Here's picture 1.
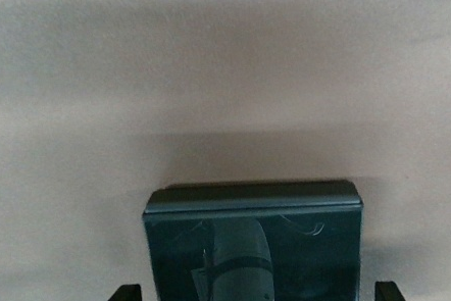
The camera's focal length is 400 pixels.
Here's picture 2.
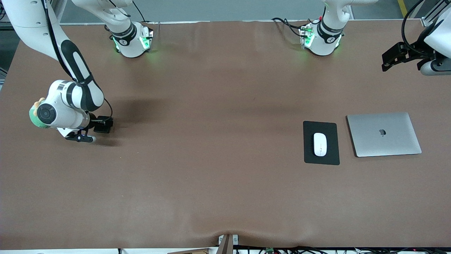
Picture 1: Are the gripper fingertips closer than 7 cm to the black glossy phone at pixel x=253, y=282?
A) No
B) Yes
B
